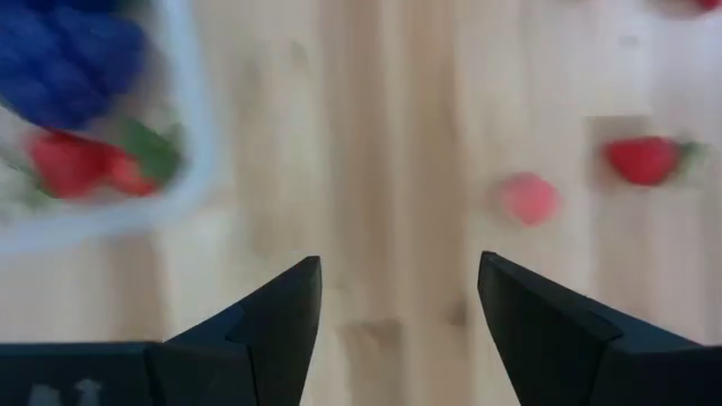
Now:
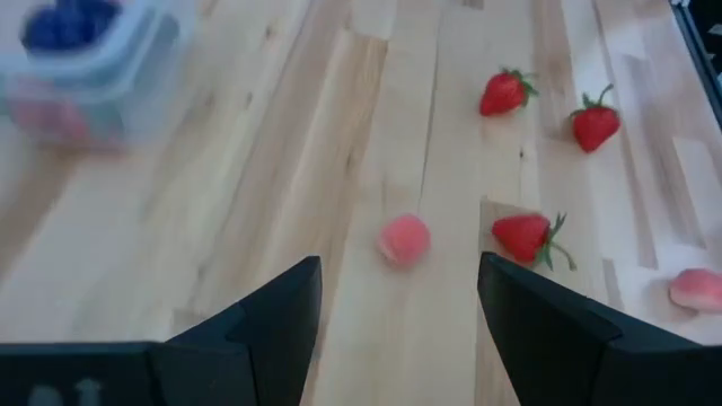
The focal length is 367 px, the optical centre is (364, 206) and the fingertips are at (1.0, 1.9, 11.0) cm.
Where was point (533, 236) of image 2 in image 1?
[656, 163]
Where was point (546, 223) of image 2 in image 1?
[672, 146]
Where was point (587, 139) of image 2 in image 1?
out of view
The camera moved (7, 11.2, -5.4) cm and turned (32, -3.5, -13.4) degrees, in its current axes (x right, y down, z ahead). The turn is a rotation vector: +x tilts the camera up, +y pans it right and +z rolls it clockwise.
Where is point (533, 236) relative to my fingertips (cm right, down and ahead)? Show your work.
In image 1: (656, 163)
Lens distortion: small
Corrected for the turn = (656, 163) rotated by (-32, 3.5, 13.4) degrees = (723, 476)
Parallax in y = 476 - 236 = 240 px
Pixels from centre = 476 - 206 = 270 px
Depth = (focal length * move down - pixels from centre * move ahead) / parallax = (367 * 11.2 - 270 * (-5.4)) / 240 = (4110.4 - (-1458)) / 240 = 5568.4 / 240 = 23.2 cm
Right of the camera = (x - centre x) * depth / focal length = (533 - 364) * 23.2 / 367 = 10.7 cm
Down from the camera = (y - centre y) * depth / focal length = (236 - 206) * 23.2 / 367 = 1.9 cm
From the fingertips = (right, down, depth) - fingertips = (10.7, 1.9, 23.2) - (1.0, 1.9, 11.0) = (9.7, 0.0, 12.2) cm
Between the fingers? no
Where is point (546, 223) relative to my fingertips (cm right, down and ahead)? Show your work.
In image 1: (672, 146)
Lens distortion: small
Corrected for the turn = (672, 146) rotated by (-32, 3.5, 13.4) degrees = (739, 457)
Parallax in y = 457 - 223 = 234 px
Pixels from centre = 457 - 206 = 251 px
Depth = (focal length * move down - pixels from centre * move ahead) / parallax = (367 * 11.2 - 251 * (-5.4)) / 234 = (4110.4 - (-1355.4)) / 234 = 5465.8 / 234 = 23.4 cm
Right of the camera = (x - centre x) * depth / focal length = (546 - 364) * 23.4 / 367 = 11.6 cm
Down from the camera = (y - centre y) * depth / focal length = (223 - 206) * 23.4 / 367 = 1.1 cm
From the fingertips = (right, down, depth) - fingertips = (11.6, 1.1, 23.4) - (1.0, 1.9, 11.0) = (10.6, -0.8, 12.4) cm
Between the fingers? no
